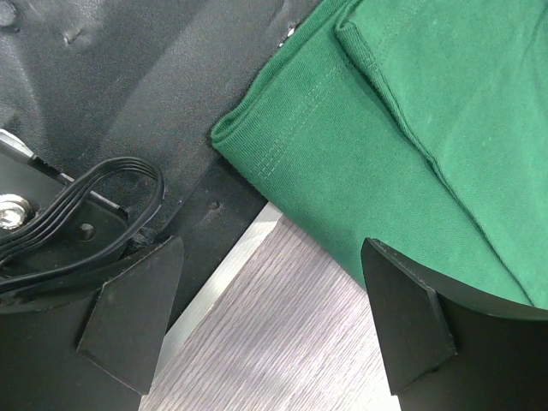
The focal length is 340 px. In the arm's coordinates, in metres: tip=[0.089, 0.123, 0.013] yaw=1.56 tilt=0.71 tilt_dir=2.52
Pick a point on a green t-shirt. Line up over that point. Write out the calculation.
Green t-shirt: at (318, 136)
Going straight down, the gripper lands at: (264, 241)
Error right in the image ~ 0.022 m
Error up in the image ~ 0.047 m
Image right, in the arm's axes = (cos(yaw), sin(yaw)) = (cos(1.56), sin(1.56)) = (0.011, 1.000)
Image up, in the arm's axes = (-sin(yaw), cos(yaw)) = (-1.000, 0.011)
Move = error right * image right + error up * image up = 0.022 * (0.011, 1.000) + 0.047 * (-1.000, 0.011) = (-0.047, 0.023) m
Target = tip + move = (0.089, 0.123) + (-0.047, 0.023) = (0.042, 0.146) m
Length of the move = sqrt((-0.047)**2 + 0.023**2) = 0.052 m
Lined up before moving (within 0.02 m)? 0.052 >= 0.02, so no
